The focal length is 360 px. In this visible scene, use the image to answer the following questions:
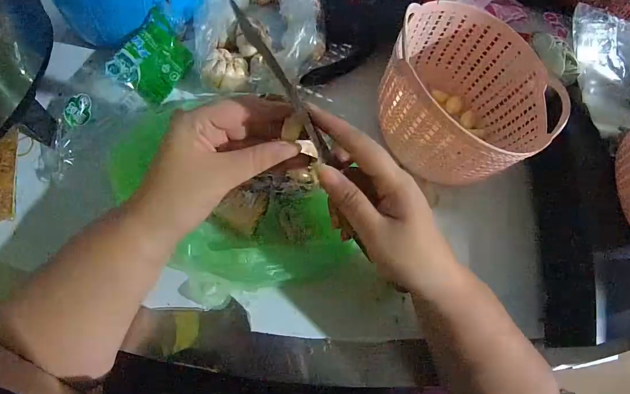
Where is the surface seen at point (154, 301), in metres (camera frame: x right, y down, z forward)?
(-0.151, 0.099, 0.297)

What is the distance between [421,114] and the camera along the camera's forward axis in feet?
0.93

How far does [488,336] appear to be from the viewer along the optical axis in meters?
0.24

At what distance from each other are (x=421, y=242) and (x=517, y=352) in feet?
0.45

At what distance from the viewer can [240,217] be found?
30.4 cm

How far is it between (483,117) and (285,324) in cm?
33.7

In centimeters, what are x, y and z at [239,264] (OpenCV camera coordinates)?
(-6.3, 5.6, 28.5)

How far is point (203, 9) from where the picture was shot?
1.131 feet

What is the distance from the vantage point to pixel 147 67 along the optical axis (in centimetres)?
33.4

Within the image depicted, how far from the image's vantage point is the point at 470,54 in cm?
37.2

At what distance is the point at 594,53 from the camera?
0.987ft

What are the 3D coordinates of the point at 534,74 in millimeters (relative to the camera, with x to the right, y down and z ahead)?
(245, -135, 323)

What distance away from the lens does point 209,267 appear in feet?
0.94

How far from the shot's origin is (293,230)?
32.2 cm
